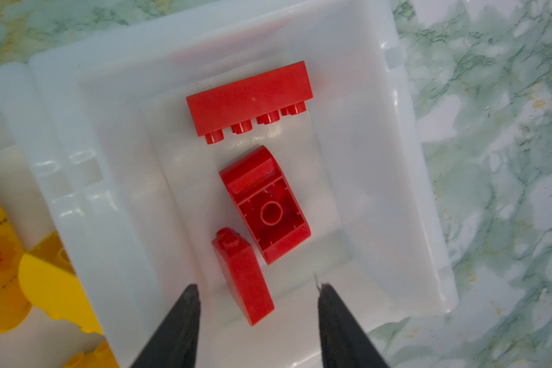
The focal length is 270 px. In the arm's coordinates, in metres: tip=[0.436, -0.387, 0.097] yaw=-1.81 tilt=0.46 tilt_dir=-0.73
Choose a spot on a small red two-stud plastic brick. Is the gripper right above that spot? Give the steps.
Small red two-stud plastic brick: at (234, 251)
Going straight down, the gripper lands at: (228, 229)
Error right in the image ≈ 0.001 m
Error up in the image ≈ -0.006 m
Image right, in the arm's axes = (cos(yaw), sin(yaw)) = (cos(-1.81), sin(-1.81)) = (-0.237, -0.972)
Image up, in the arm's axes = (-sin(yaw), cos(yaw)) = (0.972, -0.237)
Move = error right · image right + error up · image up = 0.001 · (-0.237, -0.972) + (-0.006) · (0.972, -0.237) = (-0.006, 0.000) m
Goal = tip + move = (0.436, -0.387) + (-0.006, 0.000) = (0.430, -0.387) m
Length of the move = √((-0.006)² + 0.000²) = 0.006 m
Lined up (within 0.02 m)? 0.006 < 0.02, so yes
